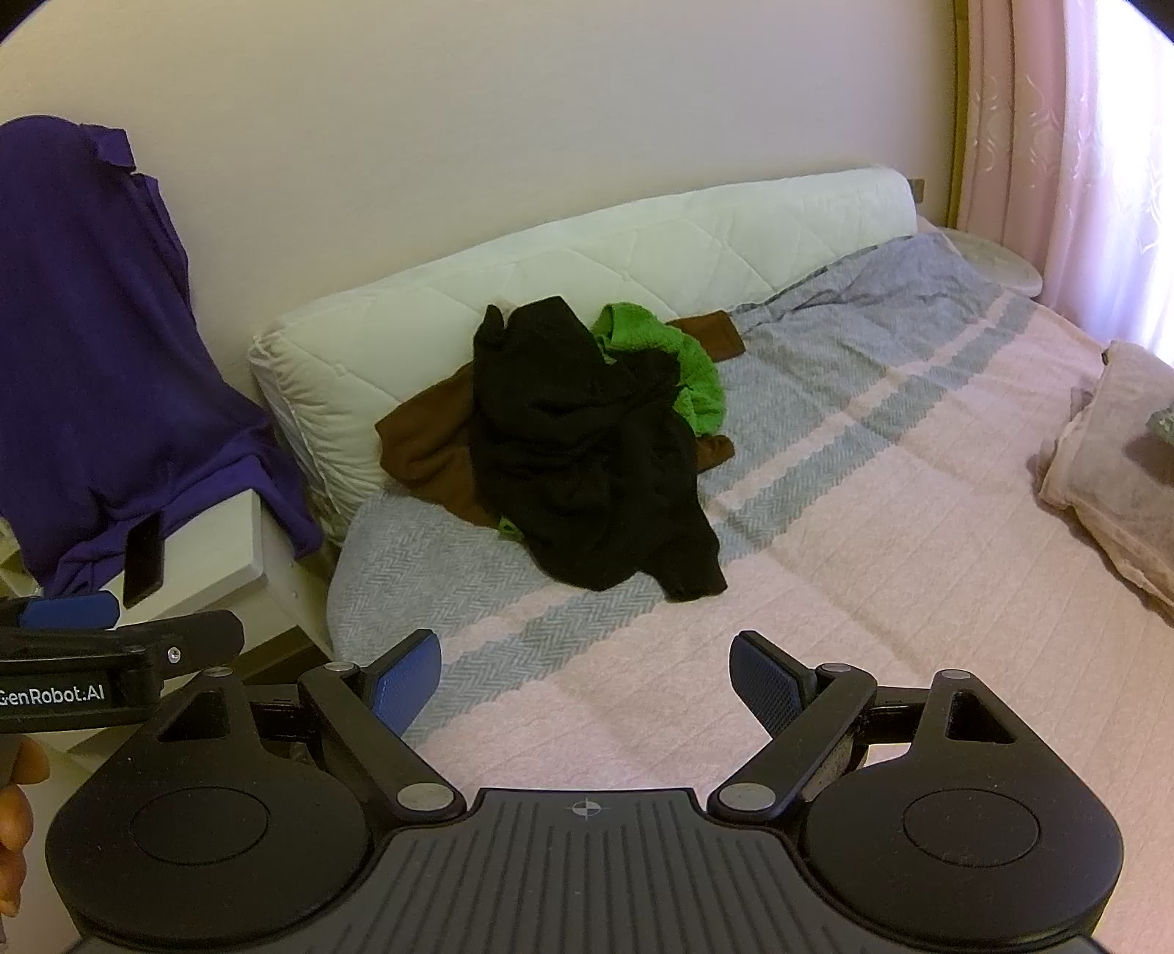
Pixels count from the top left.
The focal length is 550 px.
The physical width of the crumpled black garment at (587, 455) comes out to 10.8 inches.
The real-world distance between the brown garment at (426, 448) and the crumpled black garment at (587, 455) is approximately 8.4 inches.
